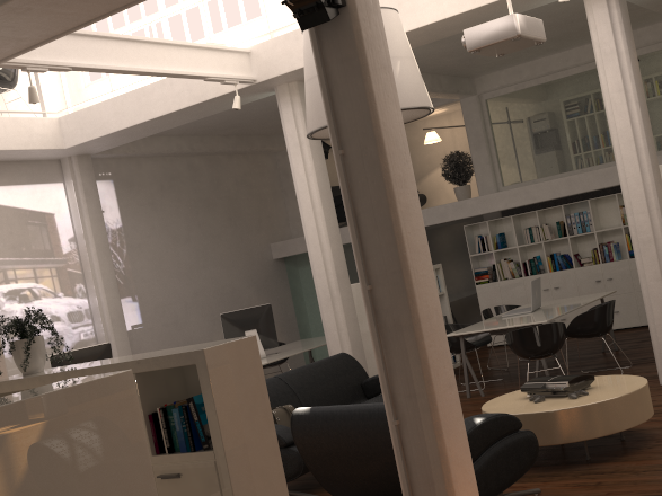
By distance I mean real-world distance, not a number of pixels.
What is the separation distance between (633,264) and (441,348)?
1219 cm

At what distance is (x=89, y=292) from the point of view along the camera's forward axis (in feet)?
57.0

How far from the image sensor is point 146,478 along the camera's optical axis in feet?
18.4

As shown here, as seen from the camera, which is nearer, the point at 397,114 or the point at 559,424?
the point at 397,114

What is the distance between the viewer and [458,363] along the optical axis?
17.2 meters

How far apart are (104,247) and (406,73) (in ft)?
29.0

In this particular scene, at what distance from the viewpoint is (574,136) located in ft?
63.0

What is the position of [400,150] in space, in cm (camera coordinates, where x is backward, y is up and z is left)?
(-694, 67, -48)

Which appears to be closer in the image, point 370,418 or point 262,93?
point 370,418

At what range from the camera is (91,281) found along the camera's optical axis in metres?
17.3

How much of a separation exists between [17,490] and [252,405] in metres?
1.90

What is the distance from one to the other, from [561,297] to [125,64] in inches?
401

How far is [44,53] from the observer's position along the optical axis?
11.0m

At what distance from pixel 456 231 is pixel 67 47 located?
49.2 feet

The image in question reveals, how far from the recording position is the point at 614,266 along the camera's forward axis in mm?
18353

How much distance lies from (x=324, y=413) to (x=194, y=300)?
38.9 ft

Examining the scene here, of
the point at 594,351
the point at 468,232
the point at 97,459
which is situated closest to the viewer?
the point at 97,459

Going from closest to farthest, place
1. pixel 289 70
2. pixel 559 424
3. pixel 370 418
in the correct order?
pixel 370 418 < pixel 559 424 < pixel 289 70

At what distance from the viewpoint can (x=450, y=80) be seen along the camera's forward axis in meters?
19.1

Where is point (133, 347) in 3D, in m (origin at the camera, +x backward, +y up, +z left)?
(-18.11, -1.81, 3.58)

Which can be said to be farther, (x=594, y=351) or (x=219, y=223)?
(x=219, y=223)

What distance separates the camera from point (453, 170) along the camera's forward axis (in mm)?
21047

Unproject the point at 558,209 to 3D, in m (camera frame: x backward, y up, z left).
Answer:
(-19.18, 0.74, -4.36)
